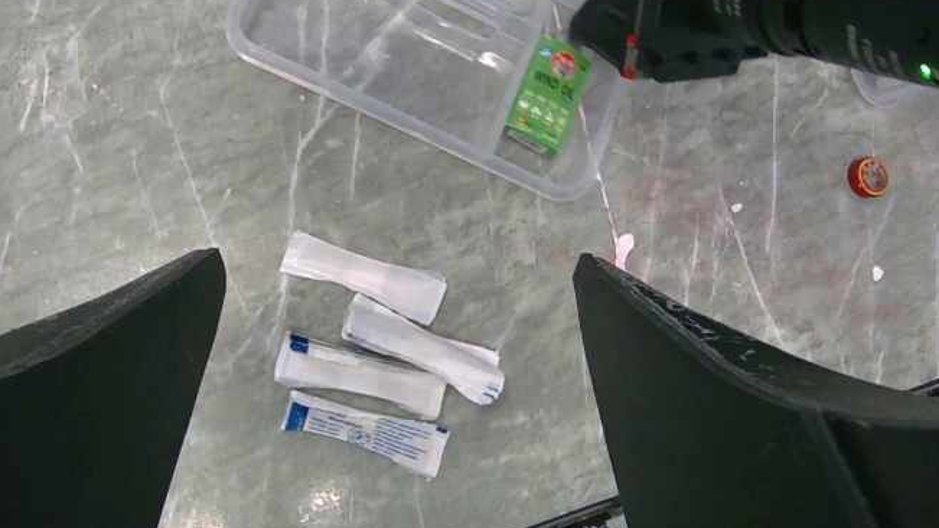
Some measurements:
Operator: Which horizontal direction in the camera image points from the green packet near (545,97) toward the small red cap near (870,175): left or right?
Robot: right
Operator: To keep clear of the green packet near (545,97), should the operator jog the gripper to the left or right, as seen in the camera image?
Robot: left
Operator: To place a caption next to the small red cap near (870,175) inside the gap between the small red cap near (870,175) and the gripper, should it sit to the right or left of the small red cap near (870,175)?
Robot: left
